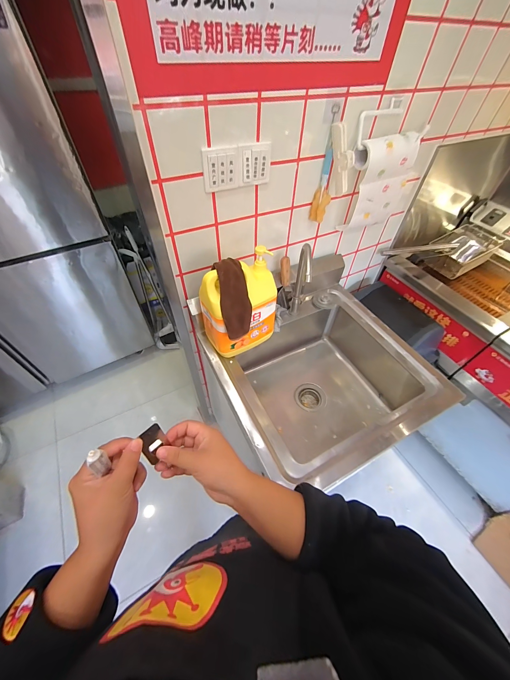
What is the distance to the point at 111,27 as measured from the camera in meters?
0.379

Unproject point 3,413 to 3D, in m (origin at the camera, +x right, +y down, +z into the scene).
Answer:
(-1.363, 0.401, 1.408)

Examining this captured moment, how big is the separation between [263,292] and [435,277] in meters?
0.984

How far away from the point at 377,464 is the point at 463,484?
37.6 centimetres

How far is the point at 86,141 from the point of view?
1.285 metres

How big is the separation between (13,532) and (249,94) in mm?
1849

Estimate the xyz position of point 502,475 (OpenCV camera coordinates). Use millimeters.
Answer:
(1025, 562, 1078)

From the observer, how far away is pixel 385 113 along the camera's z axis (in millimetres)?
684

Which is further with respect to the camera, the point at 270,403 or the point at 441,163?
the point at 441,163

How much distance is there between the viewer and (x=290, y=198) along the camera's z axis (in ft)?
2.394

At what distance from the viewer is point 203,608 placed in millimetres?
233

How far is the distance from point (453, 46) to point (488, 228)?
80.1 centimetres

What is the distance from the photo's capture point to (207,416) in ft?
4.472

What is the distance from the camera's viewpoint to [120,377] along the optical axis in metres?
1.615

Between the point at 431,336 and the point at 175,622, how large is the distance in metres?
1.115

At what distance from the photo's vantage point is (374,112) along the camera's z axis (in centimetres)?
66.9

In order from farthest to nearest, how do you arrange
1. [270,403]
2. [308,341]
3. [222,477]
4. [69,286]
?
[69,286]
[308,341]
[270,403]
[222,477]

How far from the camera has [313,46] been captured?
51.6cm

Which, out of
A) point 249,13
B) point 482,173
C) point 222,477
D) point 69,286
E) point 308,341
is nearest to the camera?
point 222,477

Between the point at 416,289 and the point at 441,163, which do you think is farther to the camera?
the point at 441,163

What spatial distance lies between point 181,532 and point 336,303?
4.275 feet

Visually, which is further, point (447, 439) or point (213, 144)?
point (447, 439)

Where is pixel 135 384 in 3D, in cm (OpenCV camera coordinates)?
(-73.4, 27.4, 160.2)
